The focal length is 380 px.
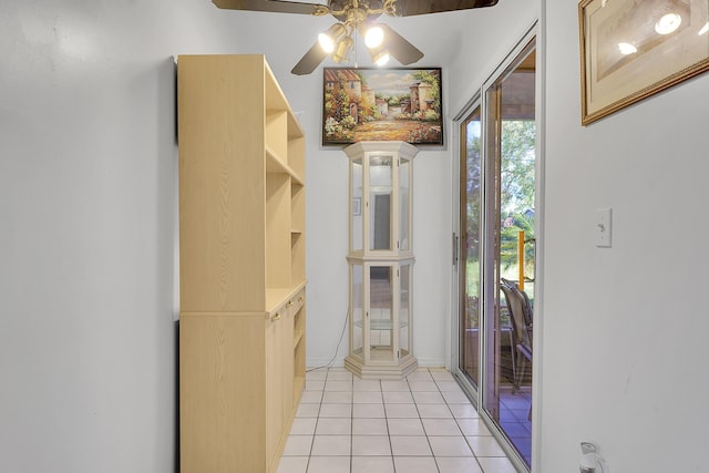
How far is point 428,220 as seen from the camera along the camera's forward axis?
3.35m

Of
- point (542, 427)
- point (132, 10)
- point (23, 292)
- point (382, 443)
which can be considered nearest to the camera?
point (23, 292)

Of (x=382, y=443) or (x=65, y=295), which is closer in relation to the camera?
(x=65, y=295)

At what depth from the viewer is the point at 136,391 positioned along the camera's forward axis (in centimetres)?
136

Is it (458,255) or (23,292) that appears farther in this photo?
(458,255)

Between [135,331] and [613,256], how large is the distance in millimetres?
1594

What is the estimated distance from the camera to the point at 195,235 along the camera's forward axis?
164cm

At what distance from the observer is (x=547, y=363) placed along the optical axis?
1.52m

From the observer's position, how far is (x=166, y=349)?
1.58 m

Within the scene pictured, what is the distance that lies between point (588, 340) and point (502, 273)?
3.18ft

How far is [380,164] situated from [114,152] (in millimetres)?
2147

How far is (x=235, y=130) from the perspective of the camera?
164 centimetres

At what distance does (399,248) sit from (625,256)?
211cm

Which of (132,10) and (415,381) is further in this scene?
(415,381)

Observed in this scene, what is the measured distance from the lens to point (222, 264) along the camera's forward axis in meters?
1.65

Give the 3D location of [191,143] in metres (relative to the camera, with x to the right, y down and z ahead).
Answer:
(-0.71, -0.41, 1.64)

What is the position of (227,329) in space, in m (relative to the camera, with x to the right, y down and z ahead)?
(-0.55, 0.41, 1.64)

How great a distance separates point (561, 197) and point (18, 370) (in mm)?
1714

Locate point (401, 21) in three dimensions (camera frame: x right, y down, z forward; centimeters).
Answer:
(32, -148, 258)

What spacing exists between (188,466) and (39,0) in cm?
175

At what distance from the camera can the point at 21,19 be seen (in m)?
0.89

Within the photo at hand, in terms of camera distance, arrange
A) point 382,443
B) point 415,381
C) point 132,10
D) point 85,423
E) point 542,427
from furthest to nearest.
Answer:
point 415,381 → point 382,443 → point 542,427 → point 132,10 → point 85,423

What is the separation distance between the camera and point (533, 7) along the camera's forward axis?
163 cm
